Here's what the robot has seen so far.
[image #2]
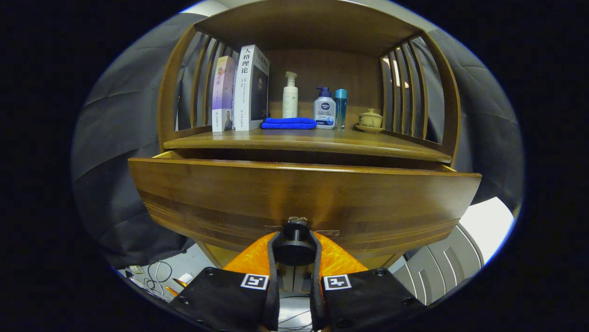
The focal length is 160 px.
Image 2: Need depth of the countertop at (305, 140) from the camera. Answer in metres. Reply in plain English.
About 0.189 meters.
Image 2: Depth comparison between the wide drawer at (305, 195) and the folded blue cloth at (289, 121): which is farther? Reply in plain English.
The farther one is the folded blue cloth.
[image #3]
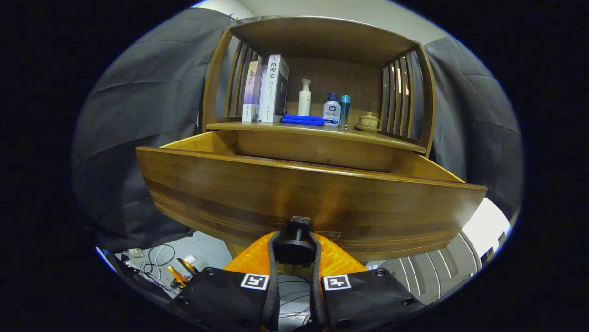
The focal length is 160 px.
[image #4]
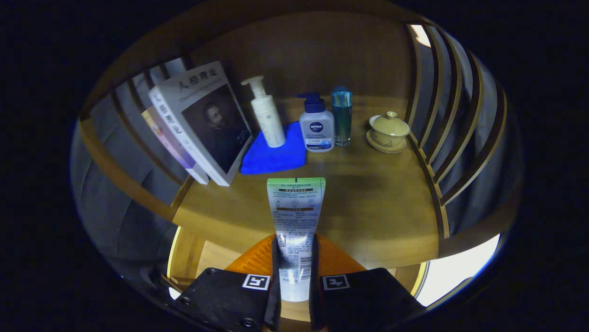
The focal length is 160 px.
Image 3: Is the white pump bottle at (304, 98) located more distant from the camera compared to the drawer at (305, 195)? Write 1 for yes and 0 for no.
1
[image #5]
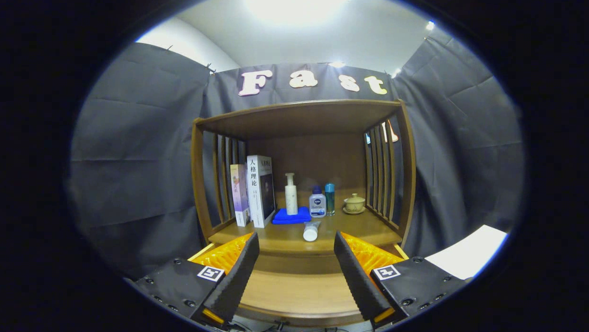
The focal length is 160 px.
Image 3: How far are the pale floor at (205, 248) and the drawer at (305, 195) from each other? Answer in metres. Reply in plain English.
1.067 meters
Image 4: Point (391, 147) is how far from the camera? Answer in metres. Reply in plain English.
0.261 meters, roughly.
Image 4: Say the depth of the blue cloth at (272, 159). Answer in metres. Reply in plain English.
I'd say 0.313 meters.
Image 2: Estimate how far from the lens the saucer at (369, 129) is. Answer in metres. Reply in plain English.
0.394 meters or so.
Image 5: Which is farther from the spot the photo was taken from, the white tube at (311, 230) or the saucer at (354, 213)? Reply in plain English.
Farther: the saucer
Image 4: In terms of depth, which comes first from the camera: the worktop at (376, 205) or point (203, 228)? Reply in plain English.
The worktop at (376, 205) is nearer.
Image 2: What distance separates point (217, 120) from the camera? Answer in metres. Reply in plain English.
It's roughly 0.327 meters from the lens.
